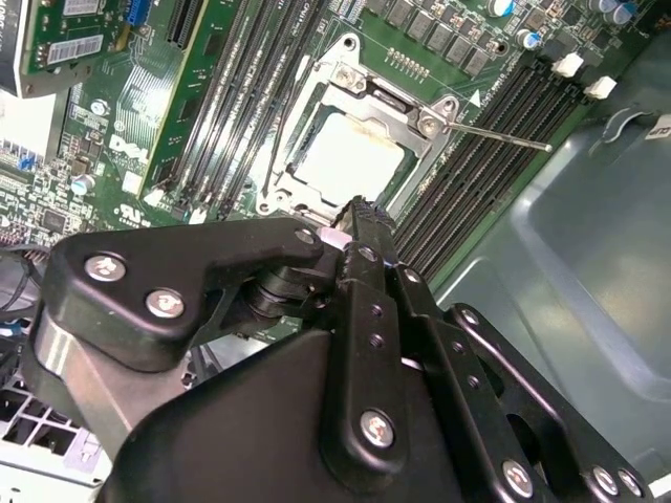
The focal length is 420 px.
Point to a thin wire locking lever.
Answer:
(503, 137)

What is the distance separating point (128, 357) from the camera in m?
0.065

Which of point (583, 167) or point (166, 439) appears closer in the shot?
point (166, 439)

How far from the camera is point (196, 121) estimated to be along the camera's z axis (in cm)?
20.0

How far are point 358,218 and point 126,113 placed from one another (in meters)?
0.135

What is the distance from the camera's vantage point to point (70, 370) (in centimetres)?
6.8

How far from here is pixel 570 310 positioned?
16.9 centimetres

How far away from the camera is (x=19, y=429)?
0.756ft

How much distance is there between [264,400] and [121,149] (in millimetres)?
192

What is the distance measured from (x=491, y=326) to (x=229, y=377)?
8.1 centimetres

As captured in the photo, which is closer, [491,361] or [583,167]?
[491,361]

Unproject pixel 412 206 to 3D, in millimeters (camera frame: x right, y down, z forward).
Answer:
(44, -24, 231)

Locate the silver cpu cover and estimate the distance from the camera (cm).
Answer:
(393, 105), 19.6 cm

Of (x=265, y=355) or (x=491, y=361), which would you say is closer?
(x=265, y=355)

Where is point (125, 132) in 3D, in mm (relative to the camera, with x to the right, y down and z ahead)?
(-105, -59, 208)

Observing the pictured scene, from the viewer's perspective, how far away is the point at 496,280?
0.716ft

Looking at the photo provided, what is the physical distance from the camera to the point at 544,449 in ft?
0.293

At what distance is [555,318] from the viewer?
0.572 ft

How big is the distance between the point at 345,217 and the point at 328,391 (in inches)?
3.84
